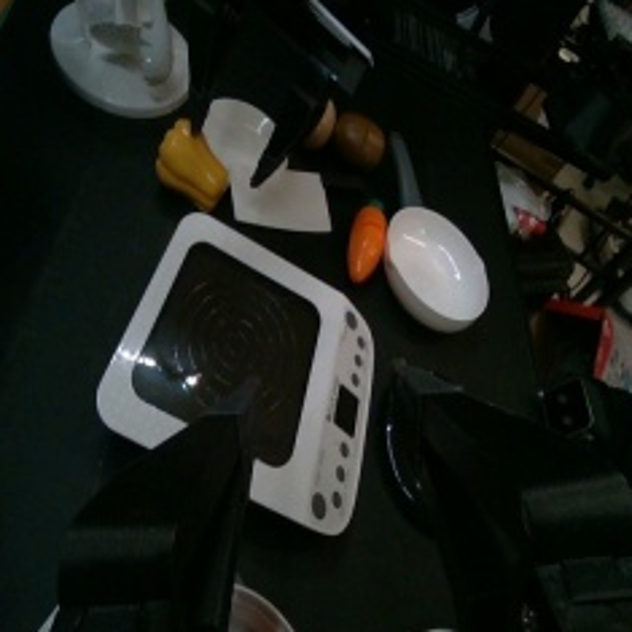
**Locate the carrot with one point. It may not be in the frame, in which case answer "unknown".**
(369, 238)

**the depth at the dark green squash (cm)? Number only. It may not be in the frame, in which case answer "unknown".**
unknown

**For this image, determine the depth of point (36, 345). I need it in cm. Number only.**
26.6

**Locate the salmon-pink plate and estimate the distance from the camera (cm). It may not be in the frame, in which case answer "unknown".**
unknown

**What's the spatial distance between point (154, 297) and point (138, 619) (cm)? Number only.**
22.5

